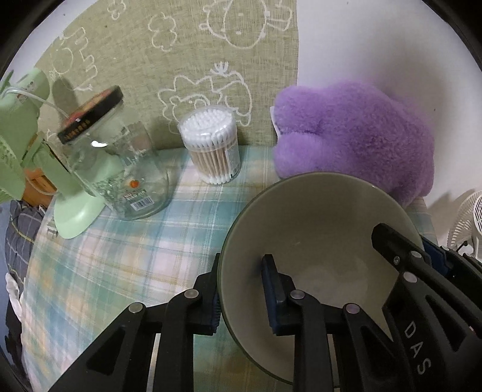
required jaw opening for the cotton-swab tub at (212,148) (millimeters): 51
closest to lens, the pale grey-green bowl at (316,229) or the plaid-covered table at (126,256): pale grey-green bowl
